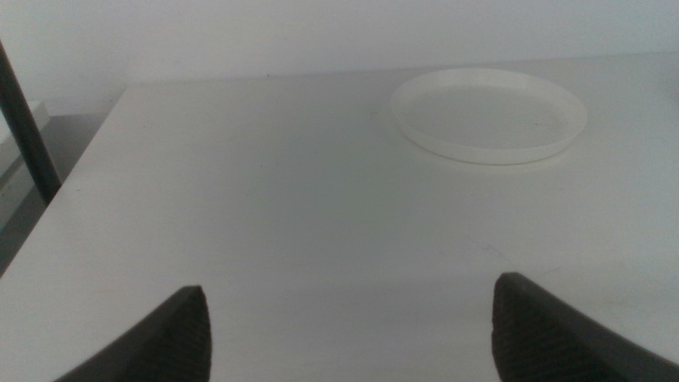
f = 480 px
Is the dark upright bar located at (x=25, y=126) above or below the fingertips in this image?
above
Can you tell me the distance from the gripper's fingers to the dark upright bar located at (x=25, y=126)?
14.9 inches
